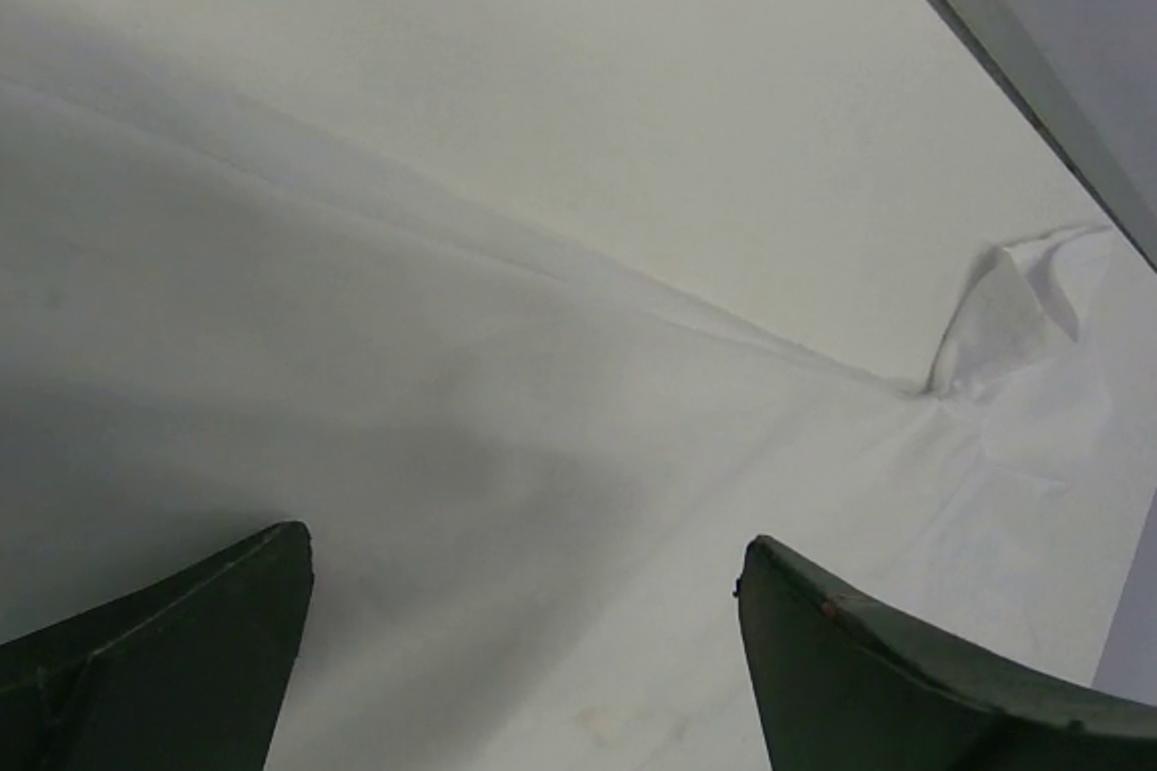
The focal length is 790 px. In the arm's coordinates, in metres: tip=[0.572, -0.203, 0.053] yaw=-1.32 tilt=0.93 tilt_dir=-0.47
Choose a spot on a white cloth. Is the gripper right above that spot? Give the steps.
White cloth: at (182, 337)
Going straight down, the gripper lands at: (436, 510)
Offset right in the image: about -0.049 m
Offset up in the image: about 0.040 m
Image right, in the arm's axes = (cos(yaw), sin(yaw)) = (cos(-1.32), sin(-1.32)) = (0.248, -0.969)
Image up, in the arm's axes = (-sin(yaw), cos(yaw)) = (0.969, 0.248)
Move = offset right * image right + offset up * image up = -0.049 * (0.248, -0.969) + 0.040 * (0.969, 0.248) = (0.027, 0.057) m
New position = tip + move = (0.572, -0.203) + (0.027, 0.057) = (0.599, -0.146) m
Length of the move = sqrt(0.027^2 + 0.057^2) = 0.063 m
Lined up (within 0.02 m)? 0.063 >= 0.02, so no
